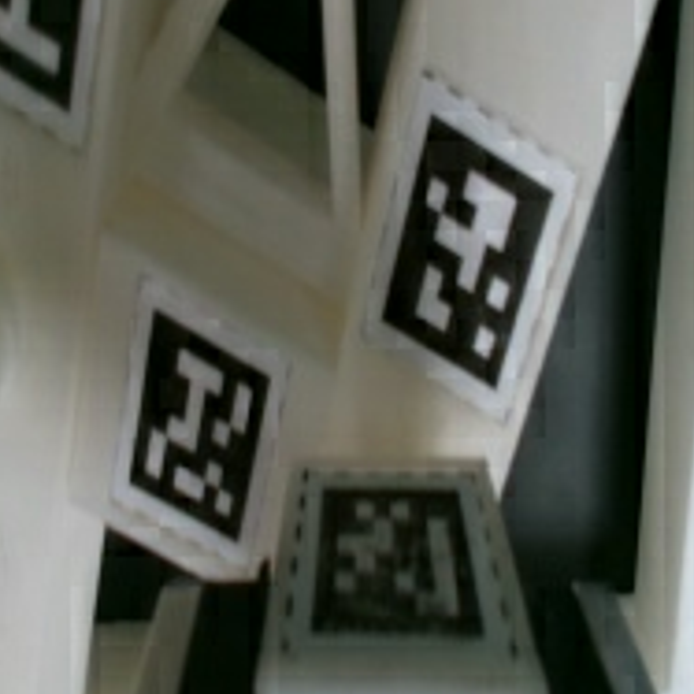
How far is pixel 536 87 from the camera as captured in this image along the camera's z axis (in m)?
0.084

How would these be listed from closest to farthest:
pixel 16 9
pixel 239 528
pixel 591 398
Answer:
pixel 16 9
pixel 239 528
pixel 591 398

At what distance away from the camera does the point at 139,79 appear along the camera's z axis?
0.092 metres

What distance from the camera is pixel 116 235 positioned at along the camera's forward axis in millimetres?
91

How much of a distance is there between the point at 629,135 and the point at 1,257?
17.3cm

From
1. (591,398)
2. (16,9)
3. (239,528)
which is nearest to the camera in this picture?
(16,9)

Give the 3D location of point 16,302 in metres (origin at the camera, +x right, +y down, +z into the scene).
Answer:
(-0.052, -0.004, 0.092)

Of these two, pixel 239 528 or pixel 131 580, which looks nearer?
pixel 239 528

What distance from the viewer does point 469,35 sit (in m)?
0.083

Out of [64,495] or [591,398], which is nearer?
[64,495]

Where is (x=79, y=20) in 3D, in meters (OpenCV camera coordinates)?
(-0.038, -0.026, 0.083)

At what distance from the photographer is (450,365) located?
0.095 meters

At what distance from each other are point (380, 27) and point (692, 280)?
103 millimetres

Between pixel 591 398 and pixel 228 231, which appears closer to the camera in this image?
pixel 228 231

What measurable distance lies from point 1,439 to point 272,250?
48 millimetres

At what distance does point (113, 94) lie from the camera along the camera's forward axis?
86 mm

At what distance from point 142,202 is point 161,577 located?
14.7 centimetres

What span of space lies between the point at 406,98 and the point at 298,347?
0.028 m

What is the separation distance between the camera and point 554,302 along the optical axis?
0.301 ft

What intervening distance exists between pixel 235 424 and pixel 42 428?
32 millimetres

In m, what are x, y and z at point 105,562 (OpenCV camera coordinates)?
(-0.092, 0.046, 0.225)

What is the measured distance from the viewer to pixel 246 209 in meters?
0.099

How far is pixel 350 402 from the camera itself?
0.318 ft
